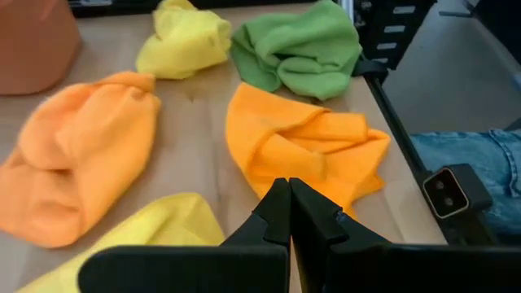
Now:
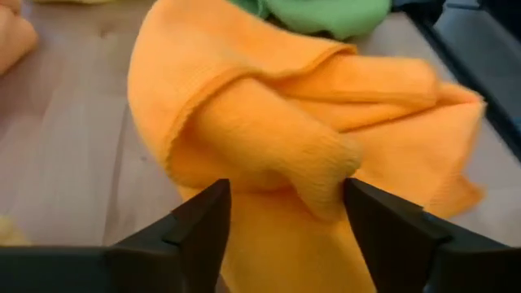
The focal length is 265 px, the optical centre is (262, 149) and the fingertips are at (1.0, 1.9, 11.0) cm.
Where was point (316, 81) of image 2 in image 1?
[308, 128]
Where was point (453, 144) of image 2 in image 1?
[368, 160]
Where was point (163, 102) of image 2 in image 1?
[242, 148]
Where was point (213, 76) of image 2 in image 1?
[261, 136]
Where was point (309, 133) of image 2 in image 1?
[305, 158]
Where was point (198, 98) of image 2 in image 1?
[256, 145]
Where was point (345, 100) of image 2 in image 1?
[323, 139]
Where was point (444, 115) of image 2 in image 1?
[370, 145]
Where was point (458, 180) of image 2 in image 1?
[374, 176]
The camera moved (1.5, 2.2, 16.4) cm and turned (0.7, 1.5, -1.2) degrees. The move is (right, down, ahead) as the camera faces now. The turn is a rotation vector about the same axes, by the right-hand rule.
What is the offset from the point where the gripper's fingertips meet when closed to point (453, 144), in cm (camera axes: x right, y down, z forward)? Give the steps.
In image 1: (368, 160)
Lens distortion: small
Without the rotation = (368, 160) rotated by (-0.7, -1.5, 1.2) degrees = (360, 165)
Shift in x = 360 - 453 = -93 px
Pixels from centre = 360 - 262 = 98 px
Depth = (focal length * move right - pixels from centre * move ahead) / shift = (265 * 1.5 - 98 * 16.4) / (-93) = (397.5 - 1607.2) / (-93) = -1209.7 / (-93) = 13.0 cm
Right of the camera = (x - centre x) * depth / focal length = (453 - 262) * 13.0 / 265 = 9.4 cm
Down from the camera = (y - centre y) * depth / focal length = (144 - 149) * 13.0 / 265 = -0.2 cm
Offset = (right, down, depth) - fingertips = (9.4, -0.2, 13.0) - (1.0, 1.9, 11.0) = (8.4, -2.1, 2.0) cm
Between the fingers? no
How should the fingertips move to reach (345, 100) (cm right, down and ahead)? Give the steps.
In image 1: (323, 139)
Lens distortion: small
Without the rotation = (323, 139) rotated by (-0.7, -1.5, 1.2) degrees = (316, 143)
Shift in y = 143 - 100 = 43 px
Pixels from centre = 143 - 149 = -6 px
Depth = (focal length * move down - pixels from centre * move ahead) / shift = (265 * 2.2 - (-6) * 16.4) / 43 = (583 - (-98.4)) / 43 = 681.4 / 43 = 15.8 cm
Right of the camera = (x - centre x) * depth / focal length = (345 - 262) * 15.8 / 265 = 4.9 cm
Down from the camera = (y - centre y) * depth / focal length = (100 - 149) * 15.8 / 265 = -2.9 cm
Offset = (right, down, depth) - fingertips = (4.9, -2.9, 15.8) - (1.0, 1.9, 11.0) = (3.9, -4.8, 4.8) cm
Between the fingers? no
